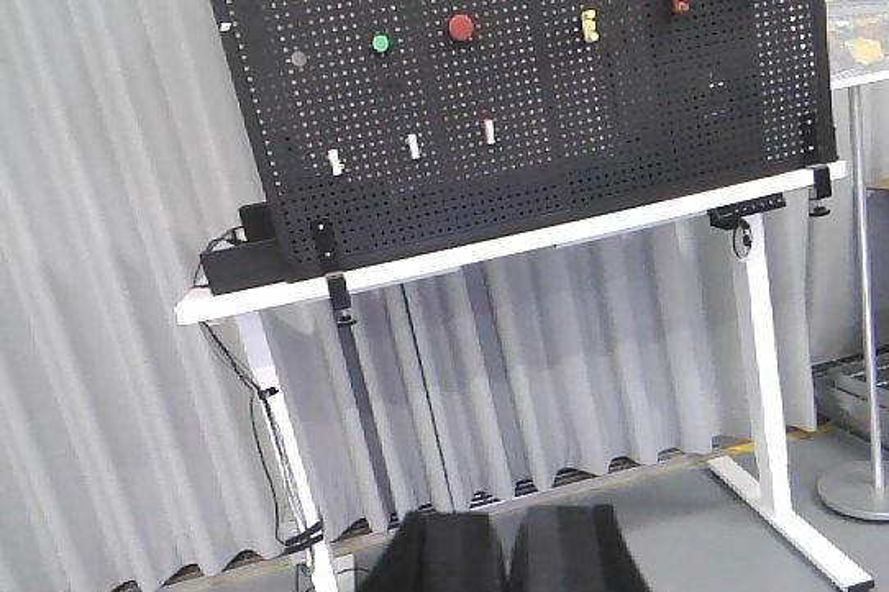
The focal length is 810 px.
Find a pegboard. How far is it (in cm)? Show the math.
Location: (706, 97)
Opposite edges: (250, 140), (829, 94)
Span in the image = sqrt((829 - 250)^2 + (140 - 94)^2) = 581 px
Physical span: about 98.2 cm
Depth = focal length * physical span / span in the image = 810 * 98.2 / 581 = 136.9 cm
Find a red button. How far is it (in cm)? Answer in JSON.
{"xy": [456, 28], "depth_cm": 125.6}
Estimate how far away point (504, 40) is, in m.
1.295
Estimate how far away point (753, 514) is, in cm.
198.0
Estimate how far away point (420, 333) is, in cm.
205.9
